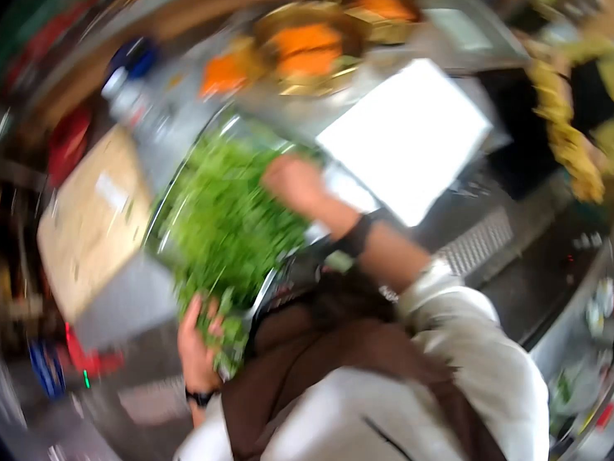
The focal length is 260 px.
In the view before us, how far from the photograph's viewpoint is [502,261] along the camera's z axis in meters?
1.40

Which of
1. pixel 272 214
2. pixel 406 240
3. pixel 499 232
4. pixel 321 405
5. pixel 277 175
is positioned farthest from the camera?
pixel 499 232

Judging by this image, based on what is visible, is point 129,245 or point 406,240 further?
point 129,245

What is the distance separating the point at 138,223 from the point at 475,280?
5.737 ft

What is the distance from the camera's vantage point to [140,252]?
0.48 metres

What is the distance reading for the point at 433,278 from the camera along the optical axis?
30.1 cm

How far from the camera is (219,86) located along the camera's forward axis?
541 mm

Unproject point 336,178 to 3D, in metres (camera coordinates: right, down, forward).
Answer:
(0.061, -0.110, 0.529)

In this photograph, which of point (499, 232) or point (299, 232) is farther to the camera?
point (499, 232)

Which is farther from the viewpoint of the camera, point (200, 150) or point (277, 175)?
point (200, 150)

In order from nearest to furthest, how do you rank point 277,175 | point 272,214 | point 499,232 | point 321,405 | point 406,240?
point 321,405, point 406,240, point 277,175, point 272,214, point 499,232

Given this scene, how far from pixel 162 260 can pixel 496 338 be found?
0.60 metres

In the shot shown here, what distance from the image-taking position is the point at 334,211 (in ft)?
1.22

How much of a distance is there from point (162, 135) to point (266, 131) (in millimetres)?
270

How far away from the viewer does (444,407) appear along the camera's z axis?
13.5 centimetres

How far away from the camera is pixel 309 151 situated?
0.52m

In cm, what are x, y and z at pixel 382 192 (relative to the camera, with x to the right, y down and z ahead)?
(15.4, -7.9, 50.5)

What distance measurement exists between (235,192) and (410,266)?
328 mm

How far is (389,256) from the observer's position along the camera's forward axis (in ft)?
1.08

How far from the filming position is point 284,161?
0.39 metres

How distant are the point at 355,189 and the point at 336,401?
0.42 metres

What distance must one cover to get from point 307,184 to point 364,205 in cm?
18.5

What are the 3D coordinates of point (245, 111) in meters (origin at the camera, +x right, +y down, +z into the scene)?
(-0.146, -0.272, 0.535)
